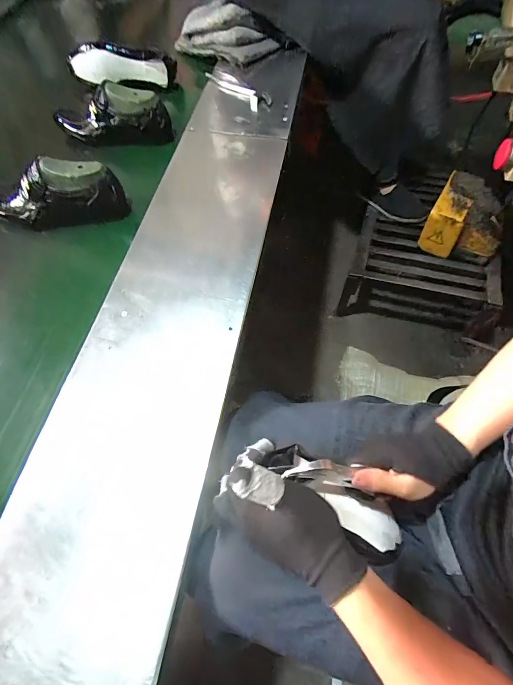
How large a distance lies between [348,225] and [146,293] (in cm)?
101.9

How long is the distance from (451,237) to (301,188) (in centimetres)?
53.5

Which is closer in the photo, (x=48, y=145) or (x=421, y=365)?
(x=421, y=365)

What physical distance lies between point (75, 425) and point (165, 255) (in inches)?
11.24

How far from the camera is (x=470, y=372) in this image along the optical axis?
46.37 inches

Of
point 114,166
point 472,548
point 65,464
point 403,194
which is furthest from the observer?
point 403,194

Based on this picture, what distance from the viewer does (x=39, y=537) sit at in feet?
1.235

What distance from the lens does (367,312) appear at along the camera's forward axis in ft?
4.274

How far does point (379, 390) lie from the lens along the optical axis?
649mm

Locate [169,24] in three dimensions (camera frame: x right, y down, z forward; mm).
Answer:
(-310, -1131, 1199)

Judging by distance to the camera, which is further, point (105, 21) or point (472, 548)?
point (105, 21)

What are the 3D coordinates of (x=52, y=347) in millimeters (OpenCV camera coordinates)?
(-322, 8, 531)

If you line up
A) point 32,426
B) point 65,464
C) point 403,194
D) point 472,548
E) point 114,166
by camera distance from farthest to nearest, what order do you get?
point 403,194 > point 114,166 > point 32,426 > point 65,464 > point 472,548

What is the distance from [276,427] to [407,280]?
860 mm

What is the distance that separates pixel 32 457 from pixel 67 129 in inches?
28.52

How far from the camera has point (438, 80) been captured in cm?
106.5

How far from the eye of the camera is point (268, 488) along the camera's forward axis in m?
0.270

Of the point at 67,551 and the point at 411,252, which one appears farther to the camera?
the point at 411,252

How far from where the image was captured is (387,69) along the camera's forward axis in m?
0.906

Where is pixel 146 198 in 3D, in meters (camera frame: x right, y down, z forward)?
(-0.303, -0.395, 0.923)

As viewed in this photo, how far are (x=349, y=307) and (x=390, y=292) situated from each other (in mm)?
166

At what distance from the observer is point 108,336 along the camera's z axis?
498 mm

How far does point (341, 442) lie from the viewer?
0.434m
